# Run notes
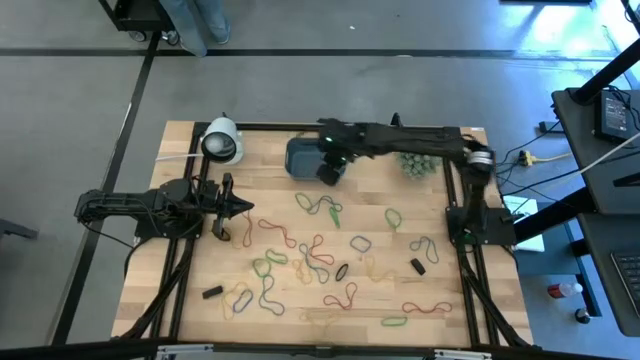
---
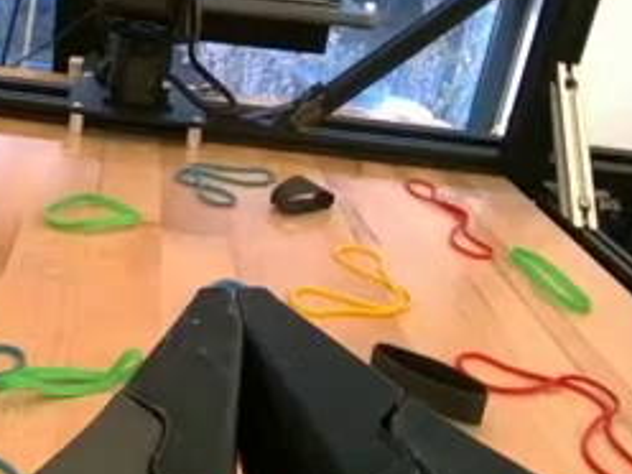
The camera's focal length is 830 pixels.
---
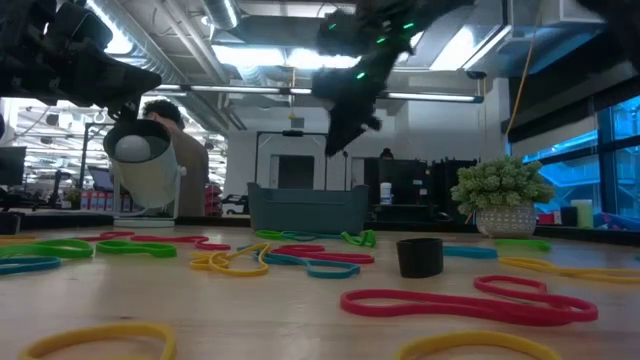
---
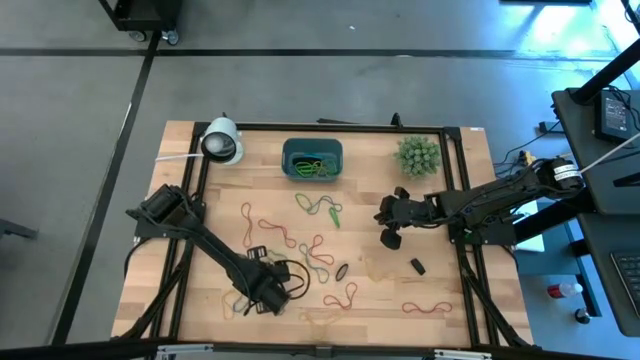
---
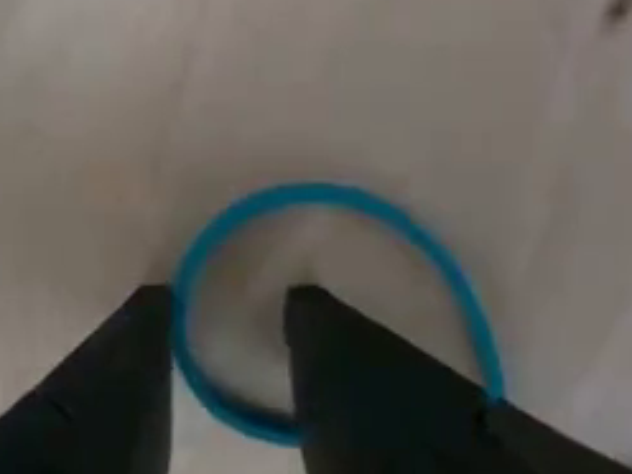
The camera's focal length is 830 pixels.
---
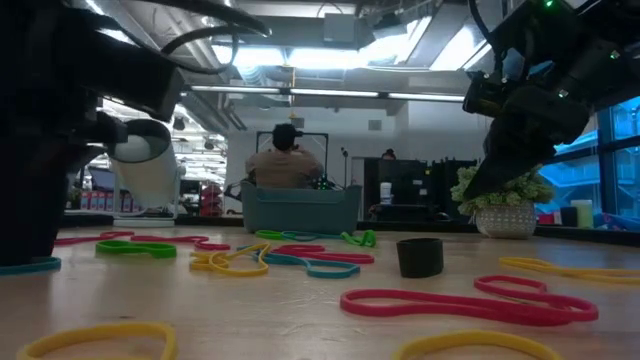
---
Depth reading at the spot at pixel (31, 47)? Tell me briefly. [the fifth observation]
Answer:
About 8.9 cm from the camera.
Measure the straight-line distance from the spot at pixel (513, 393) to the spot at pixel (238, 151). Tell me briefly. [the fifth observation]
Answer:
Just about 4.4 cm.
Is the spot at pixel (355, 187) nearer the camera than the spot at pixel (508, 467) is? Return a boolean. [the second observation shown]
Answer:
false
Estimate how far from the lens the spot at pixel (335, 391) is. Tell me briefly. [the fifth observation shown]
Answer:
Approximately 8.9 cm.
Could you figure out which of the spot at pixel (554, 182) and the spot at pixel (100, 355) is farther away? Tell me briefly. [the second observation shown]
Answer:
That's the spot at pixel (554, 182).
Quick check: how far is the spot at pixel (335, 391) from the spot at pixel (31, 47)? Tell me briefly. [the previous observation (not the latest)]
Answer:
About 5.0 cm apart.
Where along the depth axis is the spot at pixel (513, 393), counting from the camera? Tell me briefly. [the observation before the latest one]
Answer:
About 10.6 cm.
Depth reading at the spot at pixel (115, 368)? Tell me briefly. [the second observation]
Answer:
I'd estimate 41.2 cm.
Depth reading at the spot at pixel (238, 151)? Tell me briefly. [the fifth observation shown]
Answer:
About 9.4 cm.
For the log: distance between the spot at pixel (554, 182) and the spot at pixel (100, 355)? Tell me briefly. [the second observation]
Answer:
Best guess: 48.2 cm.
